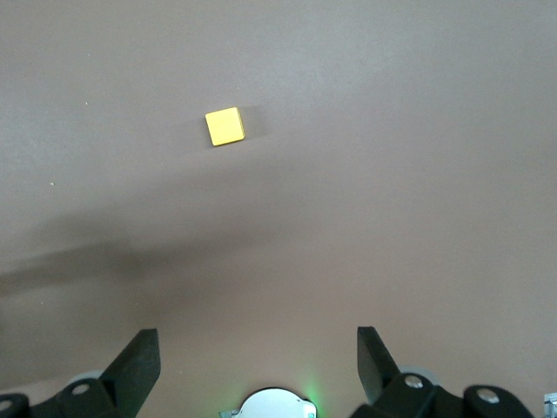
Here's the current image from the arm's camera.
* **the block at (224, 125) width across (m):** 0.05
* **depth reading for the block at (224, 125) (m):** 0.53
